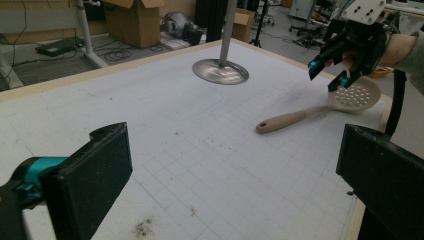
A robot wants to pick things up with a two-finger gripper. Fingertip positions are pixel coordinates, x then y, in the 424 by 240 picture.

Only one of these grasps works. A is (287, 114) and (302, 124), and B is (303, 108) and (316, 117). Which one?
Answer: A

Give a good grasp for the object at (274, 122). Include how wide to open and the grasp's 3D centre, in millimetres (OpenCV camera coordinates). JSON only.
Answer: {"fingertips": [[272, 114], [298, 132]], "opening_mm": 62, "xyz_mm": [138, 6, 412]}

